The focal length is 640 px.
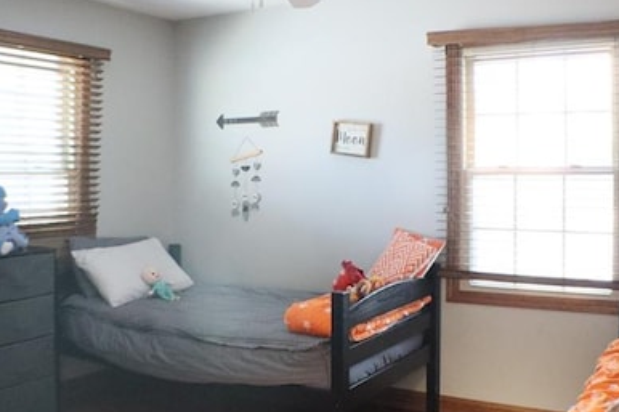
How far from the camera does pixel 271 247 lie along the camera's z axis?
427 cm

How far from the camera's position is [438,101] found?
355cm

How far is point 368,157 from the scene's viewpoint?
150 inches

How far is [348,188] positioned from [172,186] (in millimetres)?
1451

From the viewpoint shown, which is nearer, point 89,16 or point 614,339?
point 614,339

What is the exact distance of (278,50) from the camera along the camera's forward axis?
419 centimetres

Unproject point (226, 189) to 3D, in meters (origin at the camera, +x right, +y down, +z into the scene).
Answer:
(-0.55, -0.11, 4.49)

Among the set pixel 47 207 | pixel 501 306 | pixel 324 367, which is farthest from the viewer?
pixel 47 207

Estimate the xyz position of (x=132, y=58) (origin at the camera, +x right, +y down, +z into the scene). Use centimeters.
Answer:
(-117, -99, 441)

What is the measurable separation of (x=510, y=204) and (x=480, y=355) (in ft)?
2.75

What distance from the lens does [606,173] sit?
3.08 meters

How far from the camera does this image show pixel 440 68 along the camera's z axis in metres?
3.54

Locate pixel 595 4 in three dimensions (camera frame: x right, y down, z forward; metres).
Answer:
(1.45, -1.02, 3.08)

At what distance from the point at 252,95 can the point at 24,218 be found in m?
1.53

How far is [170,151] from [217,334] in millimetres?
1909

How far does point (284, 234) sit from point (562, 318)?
1805mm

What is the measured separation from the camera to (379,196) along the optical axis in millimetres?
3797

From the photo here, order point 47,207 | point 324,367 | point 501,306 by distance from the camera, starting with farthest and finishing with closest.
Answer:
point 47,207 → point 501,306 → point 324,367

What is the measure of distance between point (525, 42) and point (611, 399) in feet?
6.23

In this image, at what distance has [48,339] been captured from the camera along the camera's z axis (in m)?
3.57

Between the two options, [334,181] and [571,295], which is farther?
[334,181]

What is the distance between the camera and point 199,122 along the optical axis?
4601 mm

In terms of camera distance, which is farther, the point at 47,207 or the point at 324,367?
the point at 47,207
